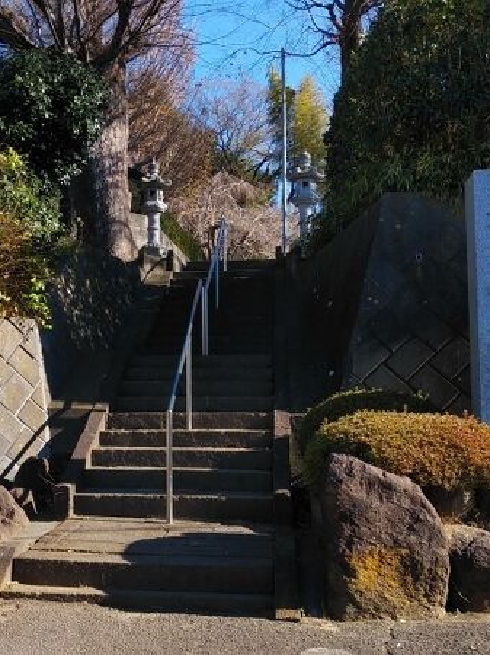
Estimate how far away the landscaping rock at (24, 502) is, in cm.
741.4
